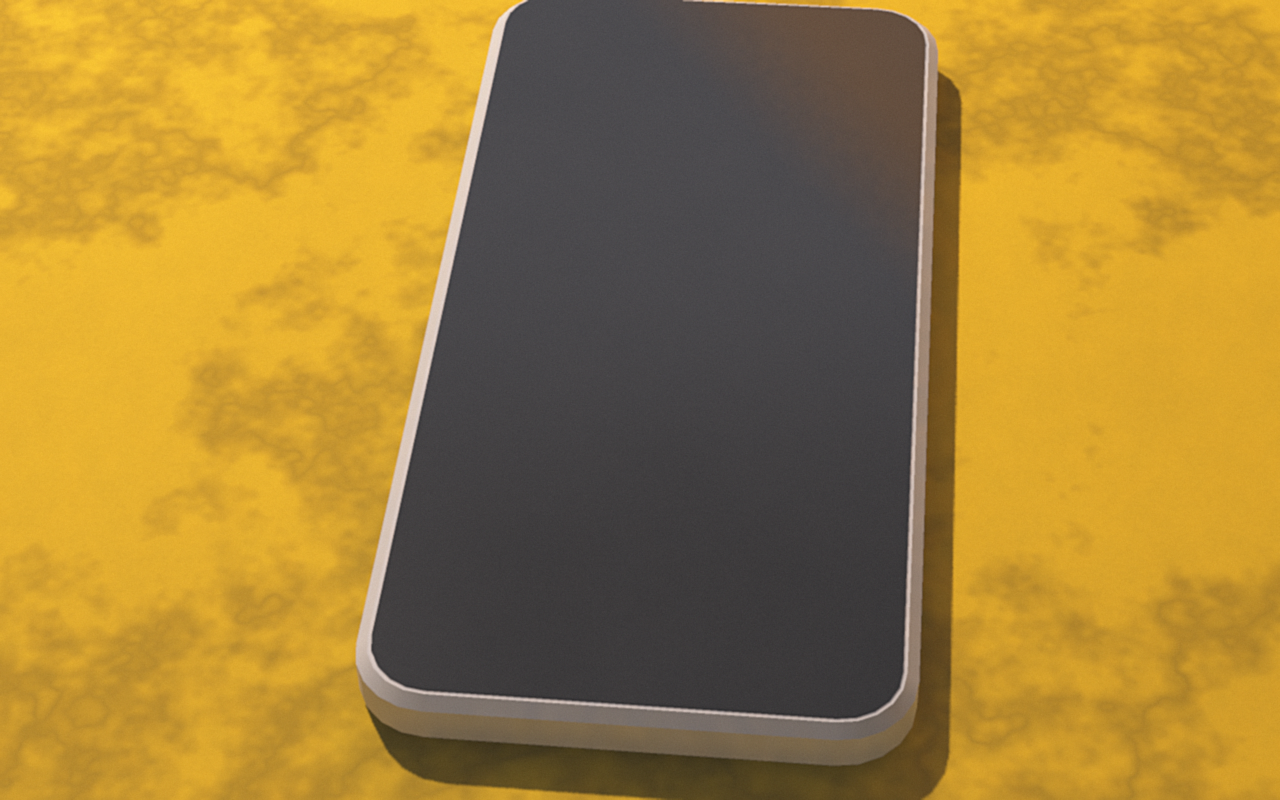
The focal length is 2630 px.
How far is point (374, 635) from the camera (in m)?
0.322
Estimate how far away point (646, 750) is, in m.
0.317
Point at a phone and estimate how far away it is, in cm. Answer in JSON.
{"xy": [672, 392], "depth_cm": 35.0}
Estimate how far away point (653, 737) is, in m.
0.315
